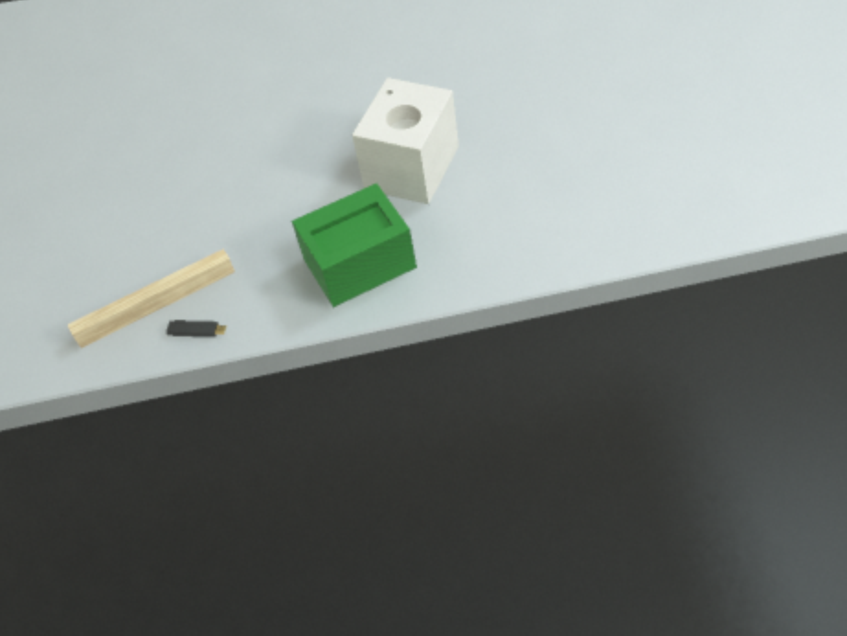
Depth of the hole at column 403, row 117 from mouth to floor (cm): 1.6
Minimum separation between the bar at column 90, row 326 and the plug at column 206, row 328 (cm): 1.9
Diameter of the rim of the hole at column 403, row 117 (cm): 3.0
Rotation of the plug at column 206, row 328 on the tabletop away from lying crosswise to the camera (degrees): 7
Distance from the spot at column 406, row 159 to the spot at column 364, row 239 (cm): 8.8
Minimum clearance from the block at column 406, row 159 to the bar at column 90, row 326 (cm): 13.1
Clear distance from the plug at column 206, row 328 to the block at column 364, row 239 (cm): 7.9
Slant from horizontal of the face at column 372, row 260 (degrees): 90
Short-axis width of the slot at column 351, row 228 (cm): 3.0
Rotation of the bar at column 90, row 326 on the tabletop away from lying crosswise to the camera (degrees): 31
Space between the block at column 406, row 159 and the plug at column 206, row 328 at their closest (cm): 17.3
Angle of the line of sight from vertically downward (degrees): 37
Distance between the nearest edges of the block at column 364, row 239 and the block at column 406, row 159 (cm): 2.9
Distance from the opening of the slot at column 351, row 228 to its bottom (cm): 0.6
